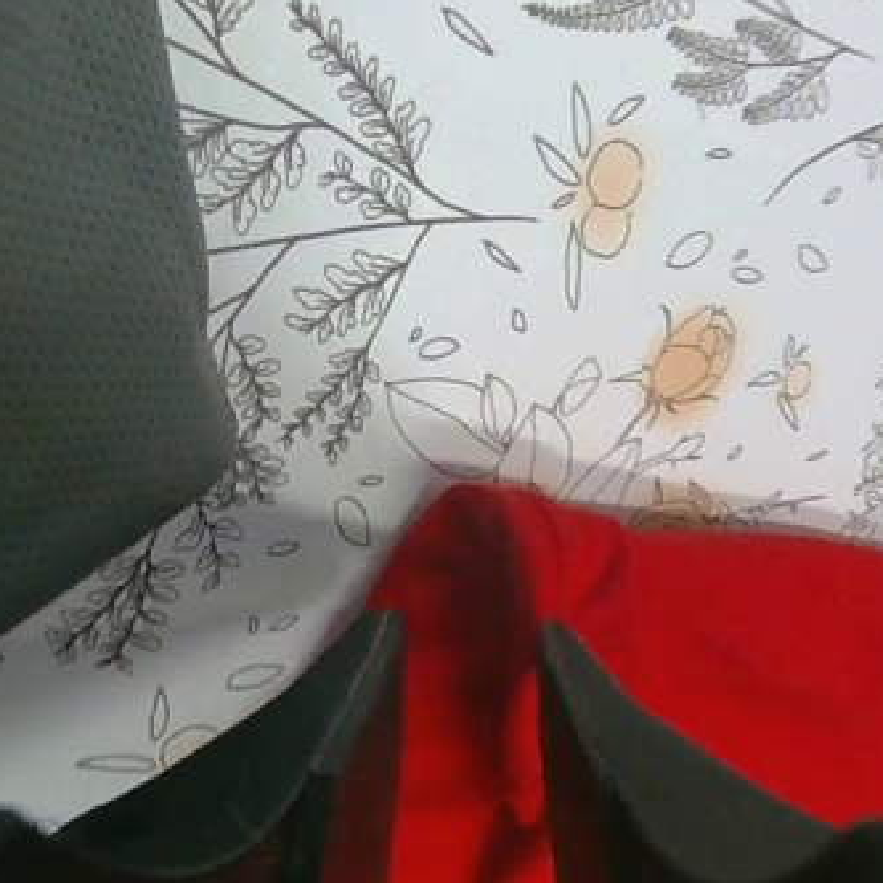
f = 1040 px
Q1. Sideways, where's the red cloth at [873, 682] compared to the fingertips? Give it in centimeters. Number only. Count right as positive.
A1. 9.4

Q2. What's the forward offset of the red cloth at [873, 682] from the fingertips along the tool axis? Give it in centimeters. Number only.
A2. 4.2

